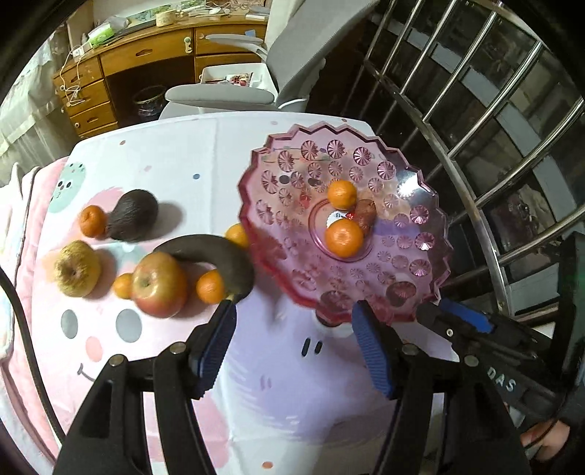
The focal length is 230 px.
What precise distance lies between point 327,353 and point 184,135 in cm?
39.4

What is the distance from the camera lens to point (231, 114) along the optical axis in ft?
1.172

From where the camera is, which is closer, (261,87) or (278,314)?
(278,314)

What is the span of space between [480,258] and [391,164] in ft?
0.838

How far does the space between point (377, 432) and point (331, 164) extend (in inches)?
14.81

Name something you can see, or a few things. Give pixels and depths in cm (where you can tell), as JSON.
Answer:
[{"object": "blackened curved banana", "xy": [219, 256], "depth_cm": 20.8}, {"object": "dark avocado", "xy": [134, 216], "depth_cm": 20.6}, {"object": "pink cartoon-print tablecloth", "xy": [176, 154], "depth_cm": 30.1}, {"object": "pink cut-glass footed plate", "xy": [421, 227]}, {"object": "red-yellow apple", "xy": [159, 283], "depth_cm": 17.9}]

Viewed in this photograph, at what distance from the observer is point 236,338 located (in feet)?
0.736

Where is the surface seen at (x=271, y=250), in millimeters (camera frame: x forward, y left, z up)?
(212, 19, -2)

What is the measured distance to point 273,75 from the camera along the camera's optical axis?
1.957 feet

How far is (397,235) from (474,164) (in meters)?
0.287

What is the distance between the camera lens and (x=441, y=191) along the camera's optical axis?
1.296ft

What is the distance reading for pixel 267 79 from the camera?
64.4cm

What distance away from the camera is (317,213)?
0.986ft

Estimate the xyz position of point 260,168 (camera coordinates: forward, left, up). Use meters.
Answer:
(0.240, 0.034, 0.090)

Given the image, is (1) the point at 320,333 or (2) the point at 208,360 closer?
(2) the point at 208,360

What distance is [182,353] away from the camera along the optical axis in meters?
0.071

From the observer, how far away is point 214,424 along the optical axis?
7.08 inches

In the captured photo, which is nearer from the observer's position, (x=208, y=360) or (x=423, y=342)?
(x=208, y=360)
